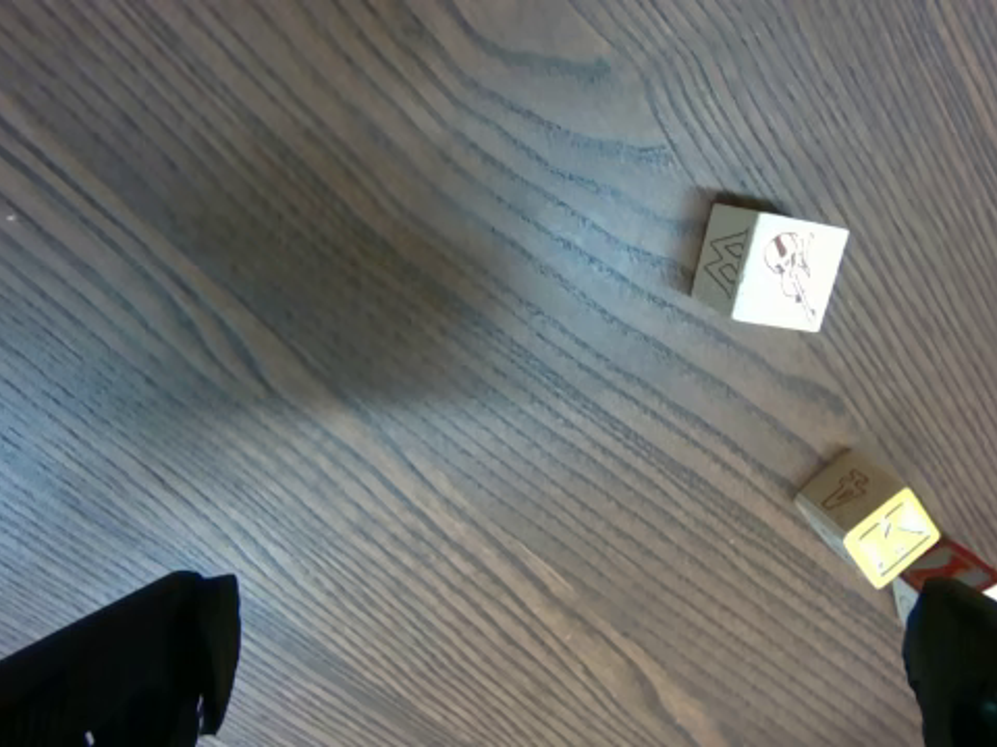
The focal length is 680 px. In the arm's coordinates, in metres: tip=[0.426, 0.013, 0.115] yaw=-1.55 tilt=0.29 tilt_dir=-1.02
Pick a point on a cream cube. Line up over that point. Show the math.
Cream cube: pixel (767, 268)
Where the gripper would land: (445, 364)
Offset right in the picture ≈ 0.088 m
Offset up in the picture ≈ 0.032 m
Picture right, in the arm's axes = (cos(yaw), sin(yaw)) = (cos(-1.55), sin(-1.55)) = (0.021, -1.000)
Picture up, in the arm's axes = (-sin(yaw), cos(yaw)) = (1.000, 0.021)
Move = offset right · picture right + offset up · picture up = 0.088 · (0.021, -1.000) + 0.032 · (1.000, 0.021) = (0.034, -0.087) m
Goal = tip + move = (0.426, 0.013) + (0.034, -0.087) = (0.460, -0.074) m
Distance to move = √(0.034² + (-0.087)²) = 0.093 m
Lined up to begin with (within 0.02 m)? 0.093 ≥ 0.02, so no
